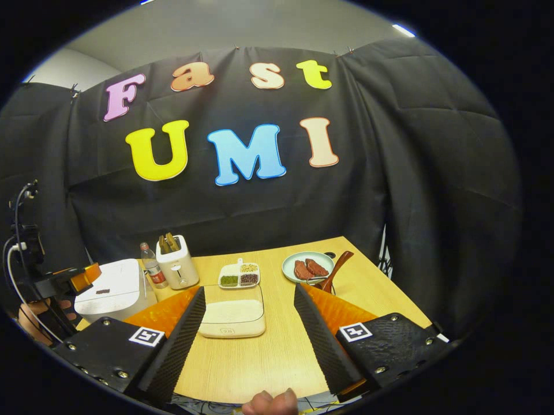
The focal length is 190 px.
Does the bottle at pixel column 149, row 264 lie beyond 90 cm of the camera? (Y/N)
N
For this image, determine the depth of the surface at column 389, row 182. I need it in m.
0.852 m
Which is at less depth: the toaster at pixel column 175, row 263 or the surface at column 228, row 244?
the toaster at pixel column 175, row 263
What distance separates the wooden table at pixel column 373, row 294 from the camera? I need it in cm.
49.3 cm
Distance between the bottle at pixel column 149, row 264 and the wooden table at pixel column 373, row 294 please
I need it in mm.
786 mm
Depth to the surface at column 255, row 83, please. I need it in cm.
75.3 cm
